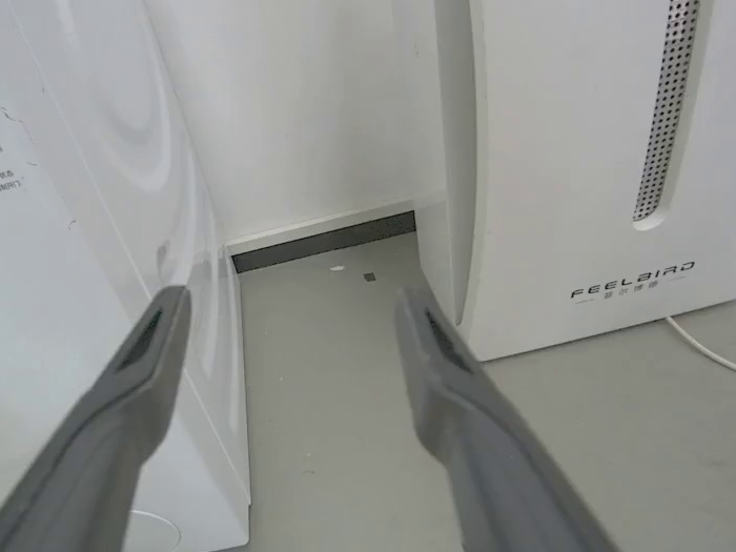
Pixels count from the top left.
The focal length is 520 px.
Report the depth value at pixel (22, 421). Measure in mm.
Depth: 349 millimeters.
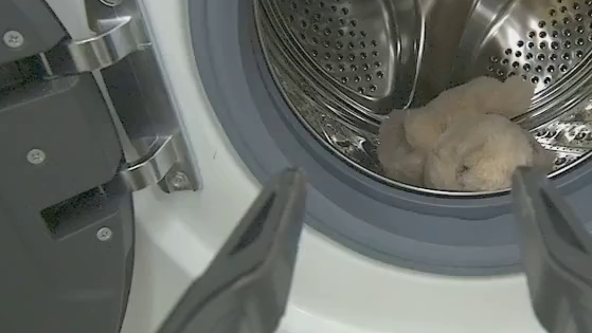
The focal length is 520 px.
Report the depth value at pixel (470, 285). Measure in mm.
Depth: 372 millimeters.
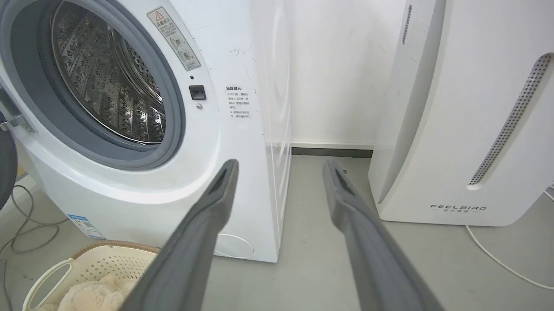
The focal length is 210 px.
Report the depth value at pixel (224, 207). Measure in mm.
Depth: 86 millimeters.
